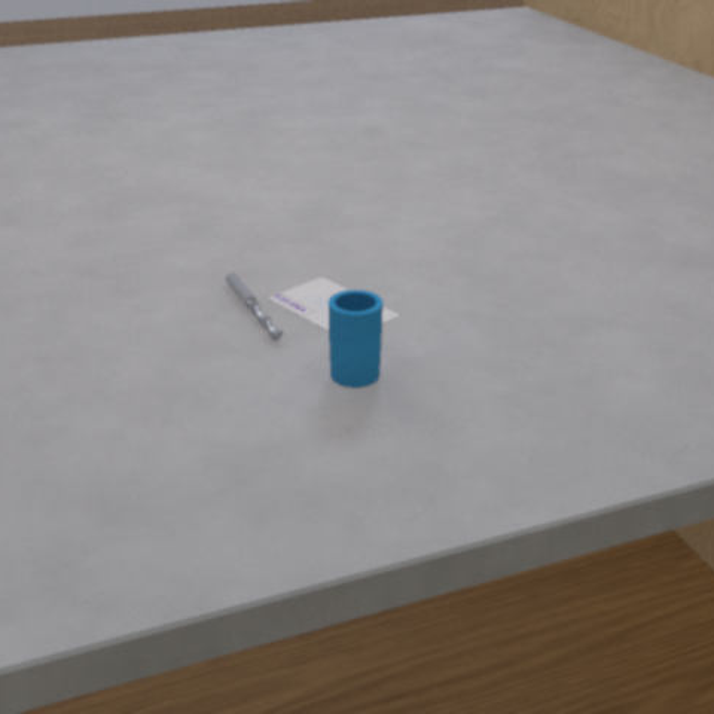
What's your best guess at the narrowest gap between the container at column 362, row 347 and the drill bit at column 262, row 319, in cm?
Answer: 5.0 centimetres
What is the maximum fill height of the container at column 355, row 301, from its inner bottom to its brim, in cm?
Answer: 4.5 centimetres
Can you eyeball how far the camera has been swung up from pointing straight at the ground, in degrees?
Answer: 60°
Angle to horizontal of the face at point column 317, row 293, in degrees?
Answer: 0°
